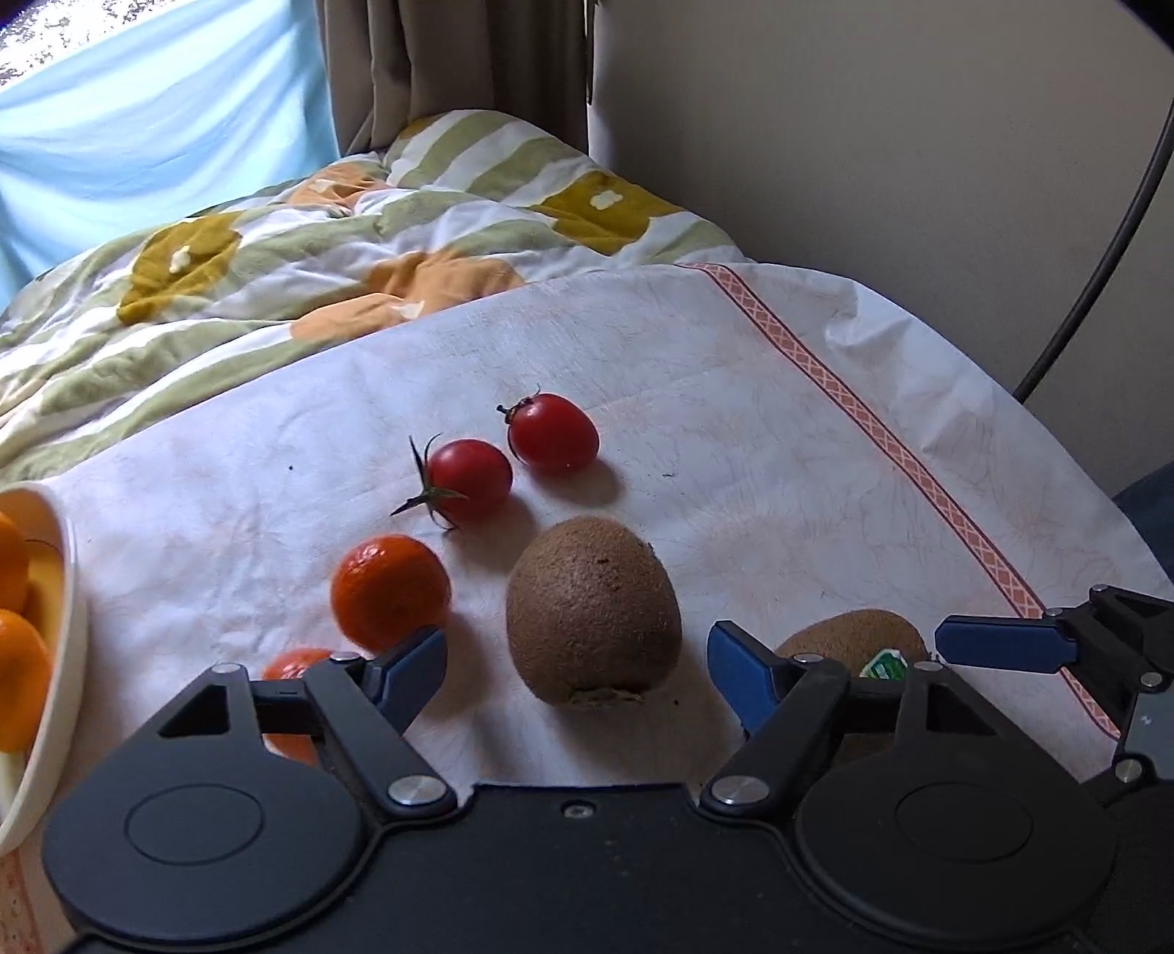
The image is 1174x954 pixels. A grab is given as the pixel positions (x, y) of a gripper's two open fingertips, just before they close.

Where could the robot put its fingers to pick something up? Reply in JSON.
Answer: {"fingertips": [[402, 503], [533, 484]]}

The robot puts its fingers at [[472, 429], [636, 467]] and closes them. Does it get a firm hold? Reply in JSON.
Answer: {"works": true}

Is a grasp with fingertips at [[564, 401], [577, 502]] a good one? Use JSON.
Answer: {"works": true}

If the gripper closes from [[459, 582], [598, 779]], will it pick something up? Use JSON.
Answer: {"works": false, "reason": "slips"}

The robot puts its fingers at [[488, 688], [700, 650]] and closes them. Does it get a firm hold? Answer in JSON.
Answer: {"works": true}

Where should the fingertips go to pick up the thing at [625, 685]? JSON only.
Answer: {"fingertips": [[475, 613], [705, 642]]}

